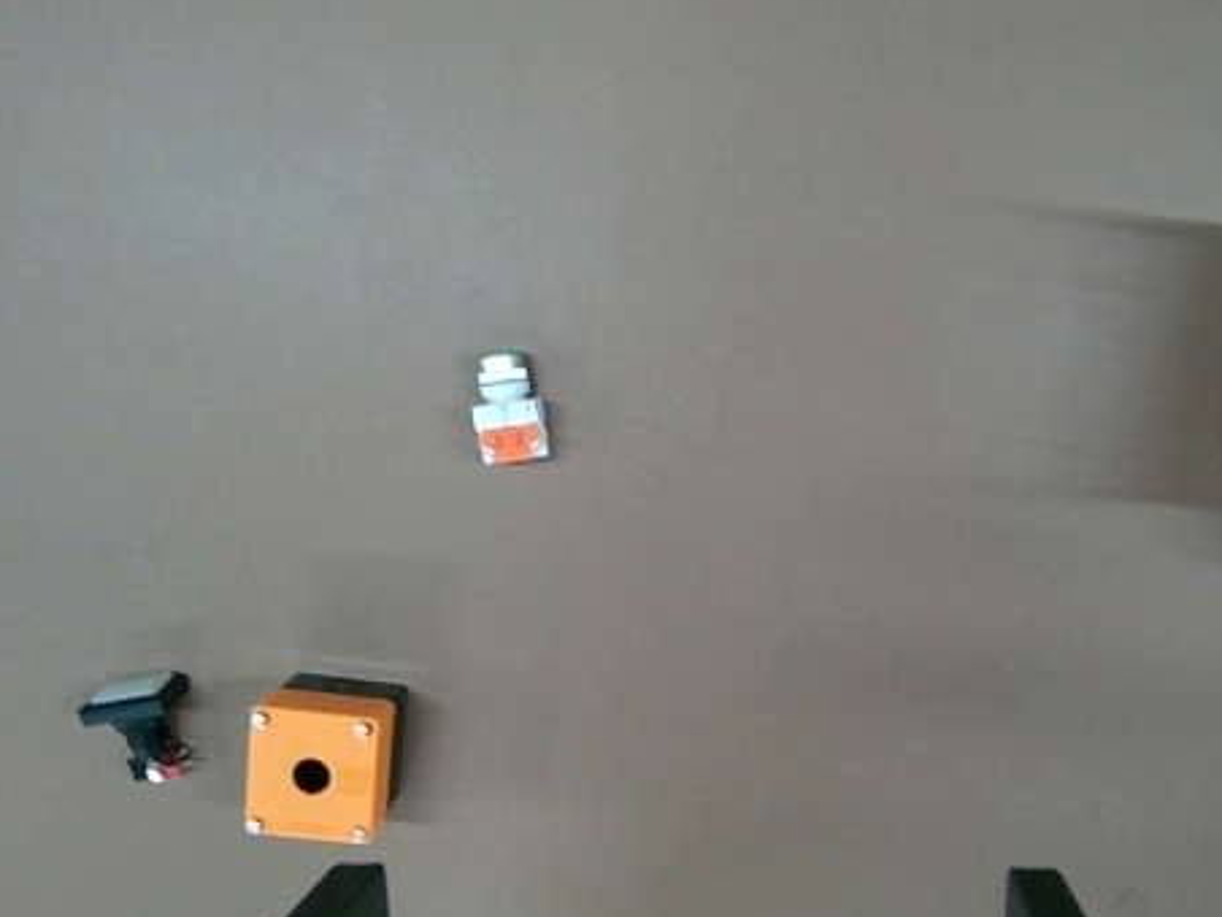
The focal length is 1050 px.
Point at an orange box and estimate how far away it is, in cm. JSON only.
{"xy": [325, 737], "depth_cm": 58.9}
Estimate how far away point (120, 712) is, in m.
0.61
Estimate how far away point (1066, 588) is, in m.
0.67
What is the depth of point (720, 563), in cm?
65.1
